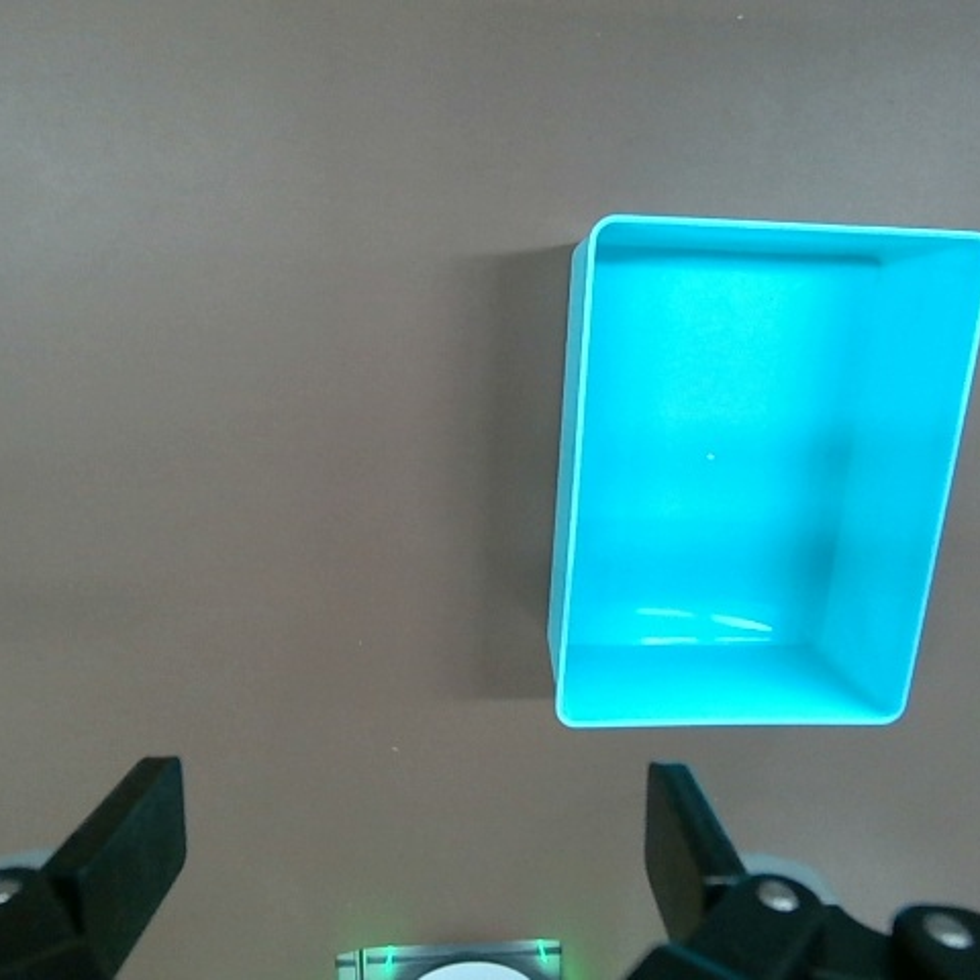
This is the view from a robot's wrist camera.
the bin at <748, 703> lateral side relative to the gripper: Right
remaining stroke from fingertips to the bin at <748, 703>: 361 mm
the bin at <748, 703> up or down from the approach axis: Down
